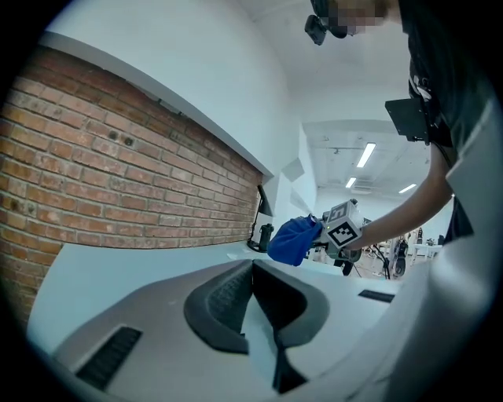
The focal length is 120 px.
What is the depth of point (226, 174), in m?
0.80
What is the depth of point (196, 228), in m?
0.65
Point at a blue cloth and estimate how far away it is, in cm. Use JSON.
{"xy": [288, 247], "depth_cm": 29.3}
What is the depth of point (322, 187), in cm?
562.2
